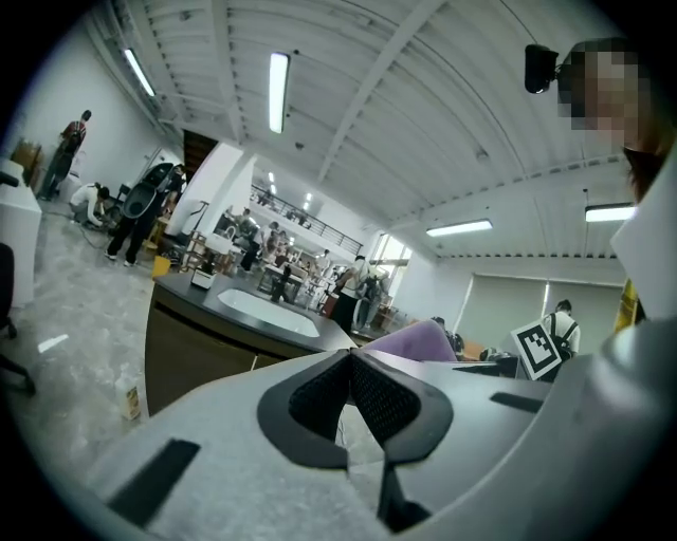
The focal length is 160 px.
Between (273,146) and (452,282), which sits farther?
(452,282)

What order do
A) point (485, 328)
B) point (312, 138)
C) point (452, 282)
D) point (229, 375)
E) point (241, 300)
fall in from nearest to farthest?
point (229, 375) < point (241, 300) < point (312, 138) < point (485, 328) < point (452, 282)

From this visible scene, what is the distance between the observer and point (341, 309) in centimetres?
246.1

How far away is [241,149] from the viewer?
8.176ft

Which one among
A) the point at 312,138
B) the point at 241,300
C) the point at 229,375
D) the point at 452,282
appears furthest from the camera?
the point at 452,282

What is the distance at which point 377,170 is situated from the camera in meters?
2.355

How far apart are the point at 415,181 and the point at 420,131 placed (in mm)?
874

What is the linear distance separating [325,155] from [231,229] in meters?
2.223

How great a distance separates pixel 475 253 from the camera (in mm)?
3168

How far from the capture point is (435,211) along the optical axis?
8.292 feet

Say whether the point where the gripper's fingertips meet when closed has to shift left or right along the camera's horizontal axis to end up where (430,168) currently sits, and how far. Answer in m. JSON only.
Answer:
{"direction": "right", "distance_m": 1.151}

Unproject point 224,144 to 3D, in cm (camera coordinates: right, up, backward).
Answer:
(-266.4, 281.4, -247.3)

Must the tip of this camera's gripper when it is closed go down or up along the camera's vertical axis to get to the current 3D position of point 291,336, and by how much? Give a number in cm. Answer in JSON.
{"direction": "down", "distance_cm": 16.6}

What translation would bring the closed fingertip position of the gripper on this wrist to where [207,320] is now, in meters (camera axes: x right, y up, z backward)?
(-0.413, -0.093, -0.265)

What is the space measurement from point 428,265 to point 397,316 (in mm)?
1894

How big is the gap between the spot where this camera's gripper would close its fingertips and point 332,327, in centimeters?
83.2

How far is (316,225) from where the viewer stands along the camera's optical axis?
5026 mm

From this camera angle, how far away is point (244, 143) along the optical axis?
2432 mm

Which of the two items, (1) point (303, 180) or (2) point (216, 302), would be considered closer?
(2) point (216, 302)

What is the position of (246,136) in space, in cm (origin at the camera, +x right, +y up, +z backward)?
(-203.5, 278.7, -241.5)

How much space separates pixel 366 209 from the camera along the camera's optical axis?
3488 mm

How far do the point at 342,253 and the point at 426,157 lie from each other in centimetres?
382.0

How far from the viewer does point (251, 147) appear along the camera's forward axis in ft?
8.172

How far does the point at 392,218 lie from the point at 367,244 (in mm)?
1984

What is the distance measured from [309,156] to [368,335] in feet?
12.885

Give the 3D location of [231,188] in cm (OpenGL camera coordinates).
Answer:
(-216.6, 157.1, -245.9)

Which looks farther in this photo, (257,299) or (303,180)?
(303,180)
